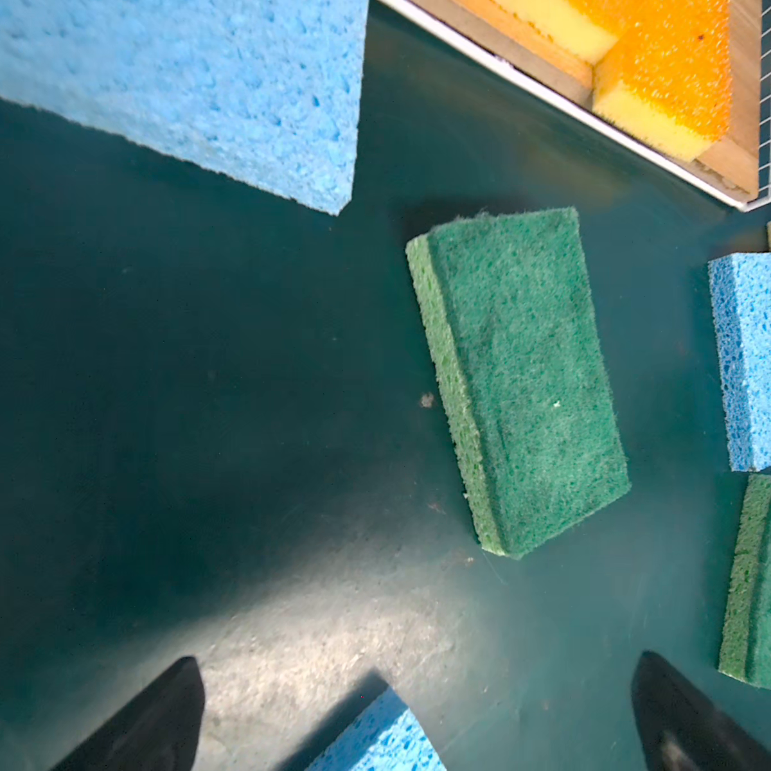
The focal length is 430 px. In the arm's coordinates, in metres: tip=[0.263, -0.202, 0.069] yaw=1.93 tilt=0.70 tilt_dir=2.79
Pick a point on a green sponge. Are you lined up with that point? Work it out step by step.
Green sponge: pixel (500, 274)
Spot straight below the gripper: (336, 576)
Offset right in the picture ~ 0.052 m
Offset up in the picture ~ 0.097 m
Picture right, in the arm's axes = (cos(yaw), sin(yaw)) = (cos(1.93), sin(1.93)) = (-0.352, 0.936)
Picture up, in the arm's axes = (-sin(yaw), cos(yaw)) = (-0.936, -0.352)
Move = offset right * picture right + offset up * picture up = 0.052 * (-0.352, 0.936) + 0.097 * (-0.936, -0.352) = (-0.109, 0.015) m
New position = tip + move = (0.263, -0.202) + (-0.109, 0.015) = (0.154, -0.187) m
Distance to move = sqrt((-0.109)**2 + 0.015**2) = 0.110 m
Lined up (within 0.02 m)? 0.110 >= 0.02, so no
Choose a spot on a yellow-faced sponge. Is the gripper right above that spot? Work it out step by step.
Yellow-faced sponge: pixel (663, 81)
Spot straight below the gripper: (336, 576)
Offset right in the picture ~ 0.128 m
Offset up in the picture ~ 0.181 m
Picture right, in the arm's axes = (cos(yaw), sin(yaw)) = (cos(1.93), sin(1.93)) = (-0.352, 0.936)
Picture up, in the arm's axes = (-sin(yaw), cos(yaw)) = (-0.936, -0.352)
Move = offset right * picture right + offset up * picture up = 0.128 * (-0.352, 0.936) + 0.181 * (-0.936, -0.352) = (-0.214, 0.056) m
New position = tip + move = (0.263, -0.202) + (-0.214, 0.056) = (0.049, -0.146) m
Distance to move = sqrt((-0.214)**2 + 0.056**2) = 0.221 m
Lined up (within 0.02 m)? 0.221 >= 0.02, so no
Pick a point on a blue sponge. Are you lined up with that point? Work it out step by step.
Blue sponge: pixel (753, 282)
Spot straight below the gripper: (336, 576)
Offset right in the picture ~ 0.241 m
Offset up in the picture ~ 0.124 m
Picture right, in the arm's axes = (cos(yaw), sin(yaw)) = (cos(1.93), sin(1.93)) = (-0.352, 0.936)
Picture up, in the arm's axes = (-sin(yaw), cos(yaw)) = (-0.936, -0.352)
Move = offset right * picture right + offset up * picture up = 0.241 * (-0.352, 0.936) + 0.124 * (-0.936, -0.352) = (-0.201, 0.182) m
New position = tip + move = (0.263, -0.202) + (-0.201, 0.182) = (0.062, -0.020) m
Distance to move = sqrt((-0.201)**2 + 0.182**2) = 0.271 m
Lined up (within 0.02 m)? 0.271 >= 0.02, so no
